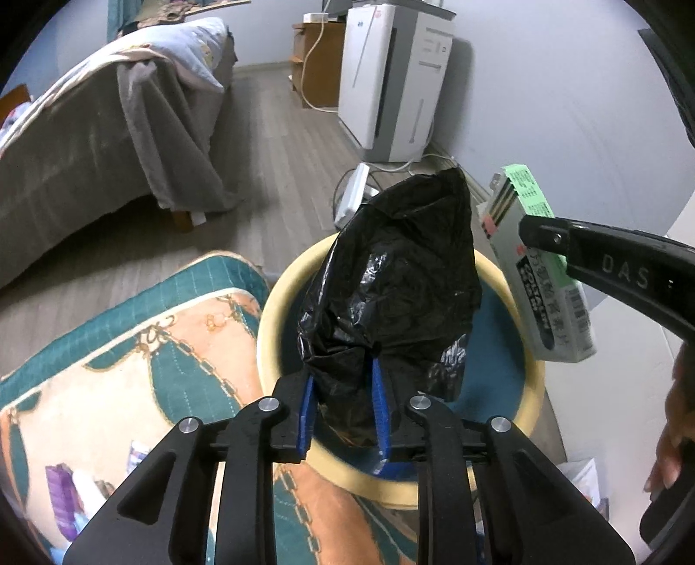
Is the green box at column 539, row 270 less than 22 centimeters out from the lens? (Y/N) Y
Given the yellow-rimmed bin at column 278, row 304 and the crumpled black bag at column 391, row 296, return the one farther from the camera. Measured from the camera, the farther of the yellow-rimmed bin at column 278, row 304 and the crumpled black bag at column 391, row 296 is the yellow-rimmed bin.
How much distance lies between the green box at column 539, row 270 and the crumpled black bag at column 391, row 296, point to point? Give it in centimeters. The real-world distance between the green box at column 539, row 270 and the crumpled black bag at column 391, row 296 is approximately 10.3 centimeters.
